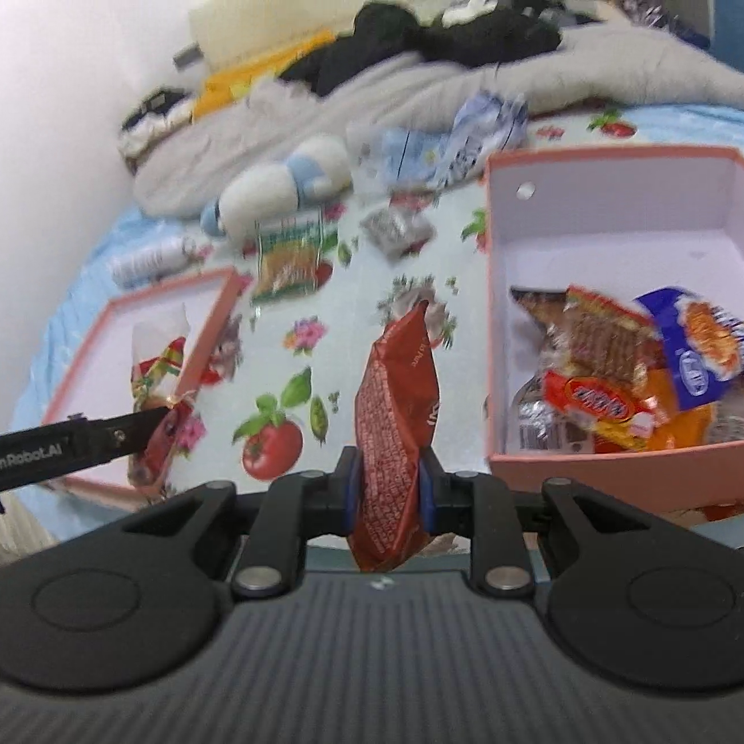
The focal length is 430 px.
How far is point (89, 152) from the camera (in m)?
1.391
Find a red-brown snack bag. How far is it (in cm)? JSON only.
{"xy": [398, 391], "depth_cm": 14.0}
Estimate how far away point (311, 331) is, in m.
0.486
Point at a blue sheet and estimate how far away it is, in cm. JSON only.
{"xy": [687, 125], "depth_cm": 52.4}
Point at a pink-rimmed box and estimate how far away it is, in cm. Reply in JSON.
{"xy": [624, 223], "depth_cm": 41.9}
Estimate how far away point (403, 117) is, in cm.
64.4
